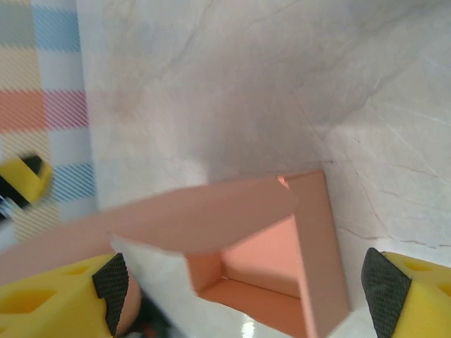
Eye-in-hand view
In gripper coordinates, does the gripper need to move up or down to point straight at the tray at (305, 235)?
For pointing at the tray at (305, 235), the required vertical shift in gripper coordinates is down.

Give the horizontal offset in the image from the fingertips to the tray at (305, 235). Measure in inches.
I need to move sideways to line up with the tray at (305, 235), and the move is 1.5 inches right.

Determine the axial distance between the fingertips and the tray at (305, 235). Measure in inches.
Measured along the approach axis, the fingertips are short of the tray at (305, 235) by 3.0 inches.

